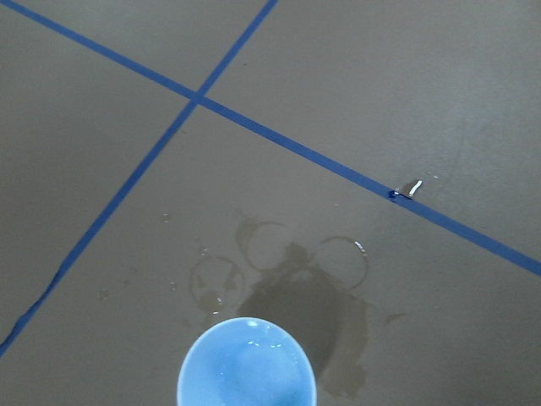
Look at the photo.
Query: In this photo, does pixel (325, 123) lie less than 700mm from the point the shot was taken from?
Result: yes
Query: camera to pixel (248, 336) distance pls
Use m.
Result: approximately 0.27m
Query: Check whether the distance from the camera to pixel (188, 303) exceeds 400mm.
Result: no
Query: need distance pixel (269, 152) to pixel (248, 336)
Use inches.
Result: approximately 7in
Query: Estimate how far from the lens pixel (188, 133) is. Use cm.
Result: approximately 39cm
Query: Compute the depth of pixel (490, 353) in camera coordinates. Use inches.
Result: approximately 11in
